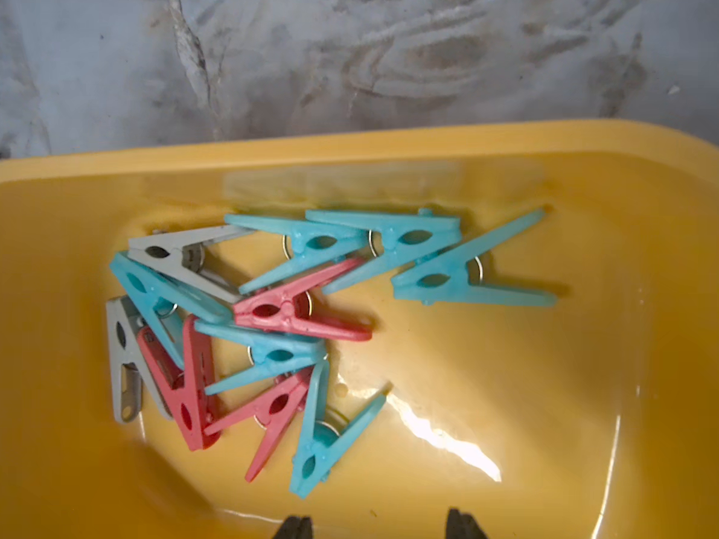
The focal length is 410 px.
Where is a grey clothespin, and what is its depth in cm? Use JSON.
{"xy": [125, 323], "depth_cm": 17.6}
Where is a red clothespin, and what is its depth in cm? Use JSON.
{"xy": [270, 311], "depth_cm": 16.5}
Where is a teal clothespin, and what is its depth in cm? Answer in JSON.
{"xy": [434, 280], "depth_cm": 14.7}
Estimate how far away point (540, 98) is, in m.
0.138
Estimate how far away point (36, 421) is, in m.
0.157
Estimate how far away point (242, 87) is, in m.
0.162
